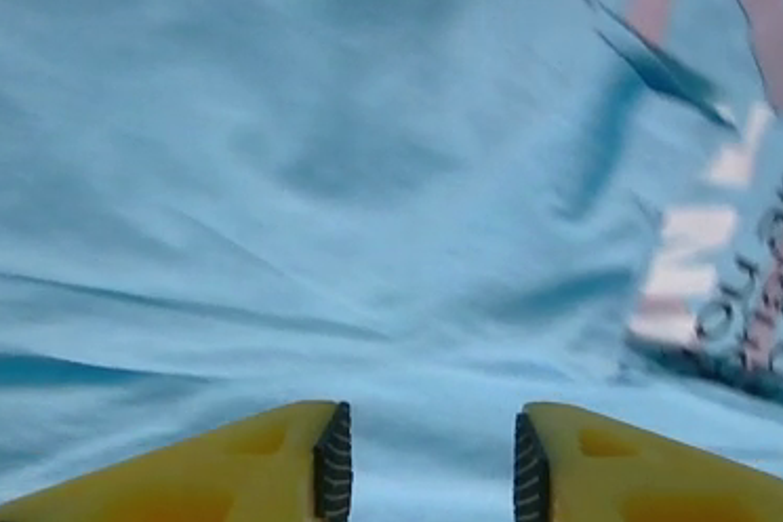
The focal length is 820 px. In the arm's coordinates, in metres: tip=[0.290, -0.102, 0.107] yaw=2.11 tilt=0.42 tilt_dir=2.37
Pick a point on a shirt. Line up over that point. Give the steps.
Shirt: pixel (337, 59)
Spot straight below the gripper: (253, 153)
Offset right in the picture ≈ 0.020 m
Offset up in the picture ≈ 0.020 m
Picture right, in the arm's axes = (cos(yaw), sin(yaw)) = (cos(2.11), sin(2.11)) = (-0.513, 0.858)
Picture up, in the arm's axes = (-sin(yaw), cos(yaw)) = (-0.858, -0.513)
Move = offset right × picture right + offset up × picture up = 0.020 × (-0.513, 0.858) + 0.020 × (-0.858, -0.513) = (-0.027, 0.007) m
New position = tip + move = (0.290, -0.102) + (-0.027, 0.007) = (0.263, -0.095) m
Distance to move = √((-0.027)² + 0.007²) = 0.028 m
Already lined up (within 0.02 m)? 0.028 ≥ 0.02, so no
